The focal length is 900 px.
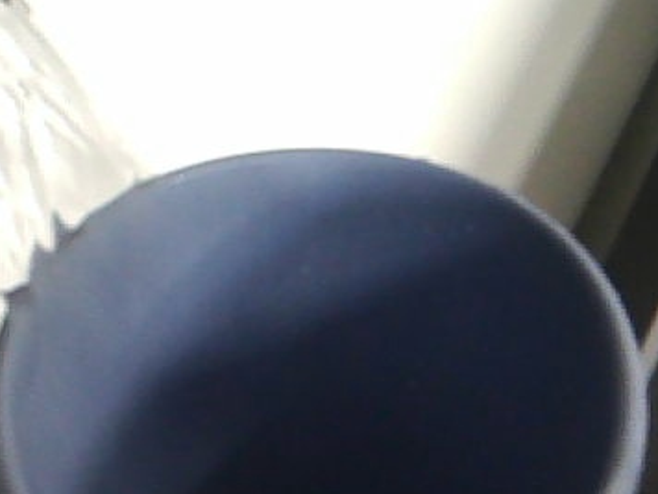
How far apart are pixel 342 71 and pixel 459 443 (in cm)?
24.2

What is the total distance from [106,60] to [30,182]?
230 mm

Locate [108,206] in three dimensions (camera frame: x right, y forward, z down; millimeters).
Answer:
(-32, 131, -6)

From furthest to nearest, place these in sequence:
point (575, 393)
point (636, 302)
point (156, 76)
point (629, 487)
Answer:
point (156, 76) → point (636, 302) → point (575, 393) → point (629, 487)

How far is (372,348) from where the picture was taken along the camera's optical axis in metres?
0.16

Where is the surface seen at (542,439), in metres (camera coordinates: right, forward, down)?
(0.032, 0.133, 0.029)

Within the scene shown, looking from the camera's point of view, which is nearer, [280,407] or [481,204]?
[481,204]

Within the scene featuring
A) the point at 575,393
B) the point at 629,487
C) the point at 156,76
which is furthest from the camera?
the point at 156,76

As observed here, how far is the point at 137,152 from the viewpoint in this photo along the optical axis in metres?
0.35

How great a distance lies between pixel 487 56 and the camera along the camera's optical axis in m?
0.38

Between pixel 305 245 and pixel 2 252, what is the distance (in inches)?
1.90

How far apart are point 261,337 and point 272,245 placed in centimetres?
1.8

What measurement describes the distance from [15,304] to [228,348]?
0.04 metres

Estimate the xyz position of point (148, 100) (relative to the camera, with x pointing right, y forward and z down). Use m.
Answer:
(-0.071, 0.359, -0.057)

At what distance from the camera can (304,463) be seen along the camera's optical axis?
17.1cm

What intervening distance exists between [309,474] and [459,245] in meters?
0.06

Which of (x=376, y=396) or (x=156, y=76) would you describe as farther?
(x=156, y=76)

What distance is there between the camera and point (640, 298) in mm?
300

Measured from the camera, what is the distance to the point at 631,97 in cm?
38.3

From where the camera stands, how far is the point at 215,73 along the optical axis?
0.36 metres

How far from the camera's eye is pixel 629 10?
392 mm

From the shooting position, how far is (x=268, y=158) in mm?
147

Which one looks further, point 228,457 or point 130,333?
point 228,457
